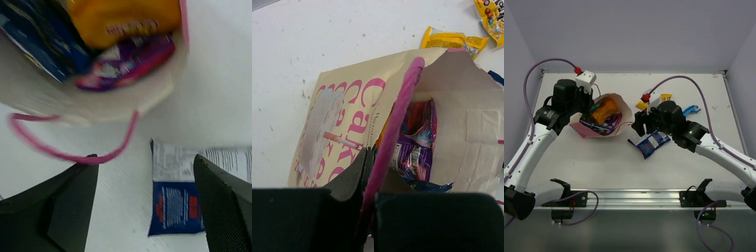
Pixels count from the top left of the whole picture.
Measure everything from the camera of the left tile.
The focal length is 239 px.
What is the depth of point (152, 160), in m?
0.366
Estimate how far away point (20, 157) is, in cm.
40.4
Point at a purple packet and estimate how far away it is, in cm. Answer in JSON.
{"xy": [126, 62], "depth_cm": 29.8}
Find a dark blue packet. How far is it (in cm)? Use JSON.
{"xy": [27, 25], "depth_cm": 25.8}
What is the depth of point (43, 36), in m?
0.273
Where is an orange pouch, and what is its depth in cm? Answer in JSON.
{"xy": [123, 10], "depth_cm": 26.5}
